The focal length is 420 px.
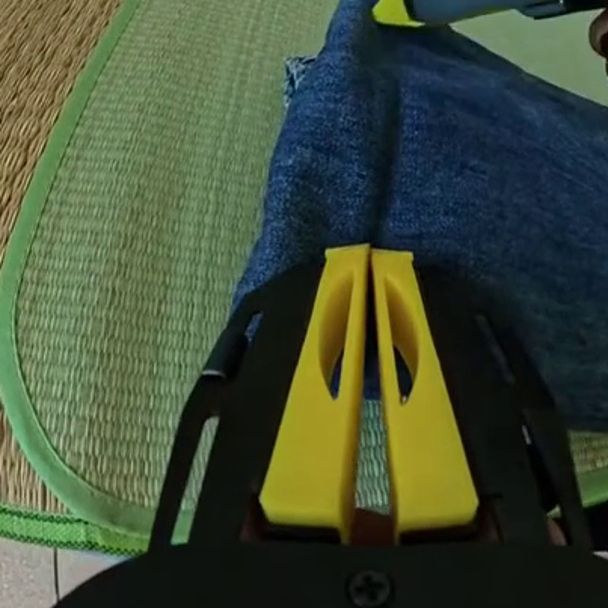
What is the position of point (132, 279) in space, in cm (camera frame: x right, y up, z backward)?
(-12.6, 1.6, -29.9)

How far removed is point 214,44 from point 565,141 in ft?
1.27

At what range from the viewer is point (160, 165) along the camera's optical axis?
0.34 meters

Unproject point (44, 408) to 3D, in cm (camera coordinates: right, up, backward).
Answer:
(-17.5, -7.0, -25.5)

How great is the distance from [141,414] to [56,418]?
58 millimetres

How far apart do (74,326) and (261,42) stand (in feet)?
1.13

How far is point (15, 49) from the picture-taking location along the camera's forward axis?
33.5 cm

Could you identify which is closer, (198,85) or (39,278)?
(39,278)

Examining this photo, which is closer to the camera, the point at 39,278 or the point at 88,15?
the point at 39,278

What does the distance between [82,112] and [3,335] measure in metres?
0.20

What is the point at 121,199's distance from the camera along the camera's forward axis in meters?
0.32

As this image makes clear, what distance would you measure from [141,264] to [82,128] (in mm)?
143

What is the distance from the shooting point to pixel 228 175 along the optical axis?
348mm

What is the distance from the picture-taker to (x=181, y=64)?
0.38 metres

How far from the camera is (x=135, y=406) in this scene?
273 millimetres

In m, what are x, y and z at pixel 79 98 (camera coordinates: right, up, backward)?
(-0.212, 0.180, -0.336)

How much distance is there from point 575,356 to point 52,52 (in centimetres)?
57.2

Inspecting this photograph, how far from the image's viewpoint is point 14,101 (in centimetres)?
32.0

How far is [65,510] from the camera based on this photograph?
9.38 inches

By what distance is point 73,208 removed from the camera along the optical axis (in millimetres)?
305

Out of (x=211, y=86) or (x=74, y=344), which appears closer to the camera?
(x=74, y=344)
